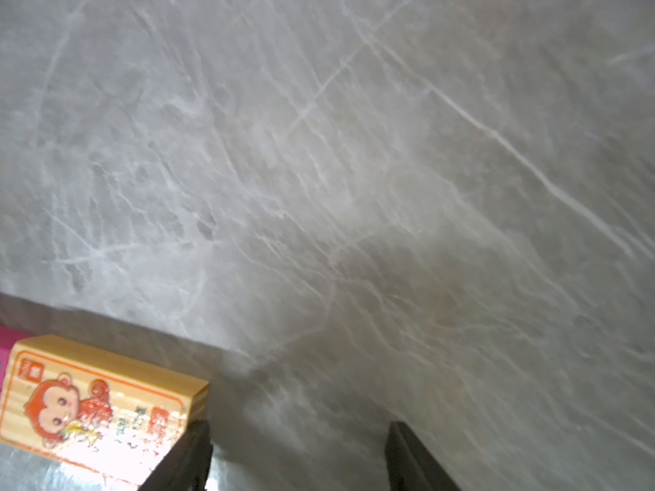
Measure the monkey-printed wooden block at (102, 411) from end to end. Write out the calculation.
True size: about 5.8 cm
Endpoints: (3, 382), (180, 435)
Size in the image = sqrt((180 - 3)^2 + (435 - 382)^2) = 185 px
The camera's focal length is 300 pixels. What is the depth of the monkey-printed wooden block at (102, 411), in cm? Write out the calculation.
Distance = focal length * true size / size in the image = 300 * 5.8 / 185 = 9.4 cm
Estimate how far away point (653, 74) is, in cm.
10.0
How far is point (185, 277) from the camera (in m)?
0.107
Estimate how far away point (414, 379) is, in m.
0.099
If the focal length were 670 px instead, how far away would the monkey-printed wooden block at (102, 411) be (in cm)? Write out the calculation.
Distance = focal length * true size / size in the image = 670 * 5.8 / 185 = 21.0 cm
